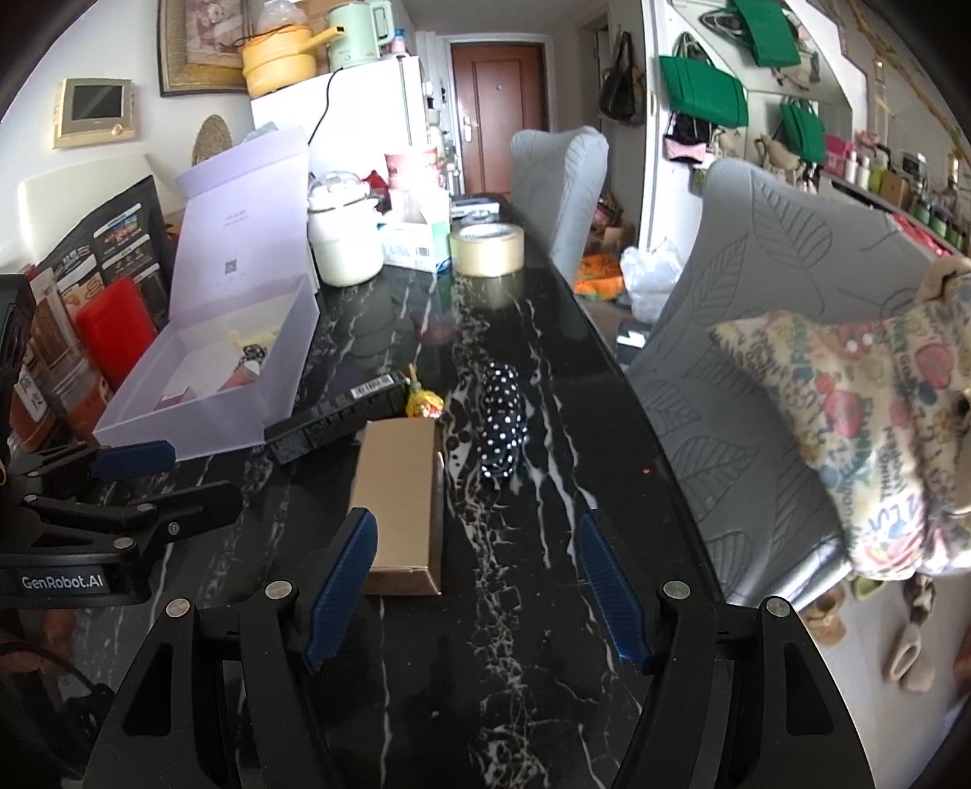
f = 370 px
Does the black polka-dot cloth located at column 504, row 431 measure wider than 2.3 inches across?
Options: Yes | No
No
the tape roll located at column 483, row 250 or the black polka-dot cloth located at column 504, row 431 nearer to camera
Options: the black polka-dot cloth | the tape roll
the black polka-dot cloth
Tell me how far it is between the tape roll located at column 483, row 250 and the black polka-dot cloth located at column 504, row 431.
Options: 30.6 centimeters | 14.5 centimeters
30.6 centimeters
